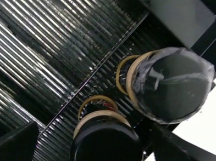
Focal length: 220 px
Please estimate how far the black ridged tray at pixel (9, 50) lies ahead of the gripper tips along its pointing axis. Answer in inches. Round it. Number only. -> 3
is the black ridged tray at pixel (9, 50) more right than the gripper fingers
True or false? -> False.
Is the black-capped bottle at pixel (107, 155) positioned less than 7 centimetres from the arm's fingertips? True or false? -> True.
